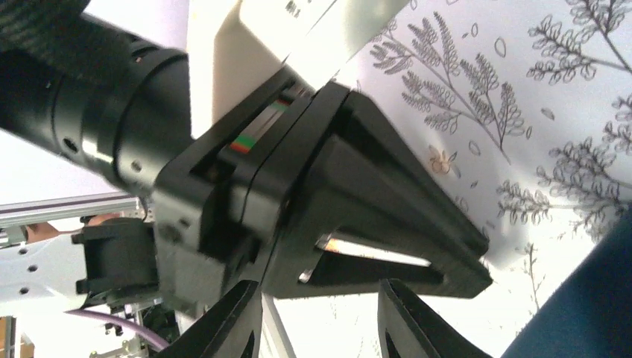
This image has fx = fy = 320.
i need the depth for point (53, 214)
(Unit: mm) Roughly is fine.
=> 609 millimeters or so.
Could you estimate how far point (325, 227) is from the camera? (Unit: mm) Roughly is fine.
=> Around 94 millimeters.
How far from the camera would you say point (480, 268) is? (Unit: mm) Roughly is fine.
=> That's 108 millimeters.
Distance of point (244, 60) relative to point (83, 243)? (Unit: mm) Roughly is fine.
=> Looks like 313 millimeters.
